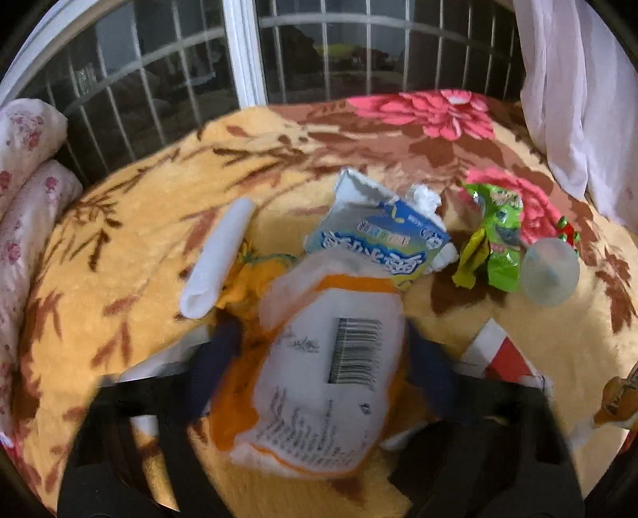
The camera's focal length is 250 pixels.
* **camera proximity the green wrapper at x=497, y=239 vs the orange-and-white snack bag at x=323, y=383:** the orange-and-white snack bag
* **the white paper roll at x=217, y=259 depth:** 15 centimeters
* **distance between the spot at x=399, y=218 and the orange-and-white snack bag at x=323, y=383:** 9 centimeters
* **depth reading for the red-and-white box at x=507, y=355:** 11 centimeters
* **Euclidean the red-and-white box at x=507, y=355–the green wrapper at x=497, y=239:** 9 centimeters
